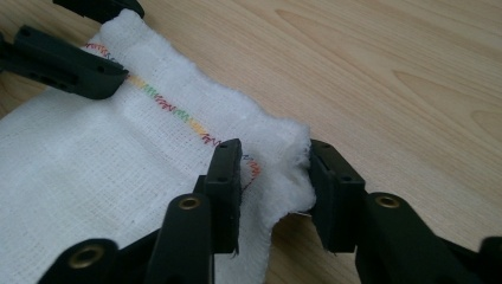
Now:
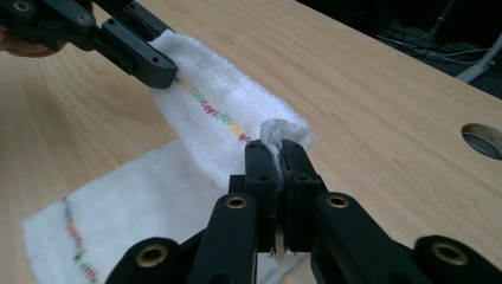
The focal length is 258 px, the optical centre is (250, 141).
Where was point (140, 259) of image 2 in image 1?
on the gripper
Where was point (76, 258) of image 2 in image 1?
out of view
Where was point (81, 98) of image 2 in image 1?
out of view
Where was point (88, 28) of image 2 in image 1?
moved
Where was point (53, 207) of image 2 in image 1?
out of view
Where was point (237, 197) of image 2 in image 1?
on the gripper
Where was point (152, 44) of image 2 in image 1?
moved
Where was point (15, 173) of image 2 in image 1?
out of view
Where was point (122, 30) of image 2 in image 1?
moved
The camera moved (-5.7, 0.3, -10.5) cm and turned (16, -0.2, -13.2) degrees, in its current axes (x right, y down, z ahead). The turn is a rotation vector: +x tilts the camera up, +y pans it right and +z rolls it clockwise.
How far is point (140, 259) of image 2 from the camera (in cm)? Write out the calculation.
In image 1: it moves with the camera, so can't triangulate
Estimated depth ≈ 5.1 cm
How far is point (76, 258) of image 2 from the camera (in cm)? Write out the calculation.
In image 1: out of view, so can't triangulate
Estimated depth ≈ 17.1 cm
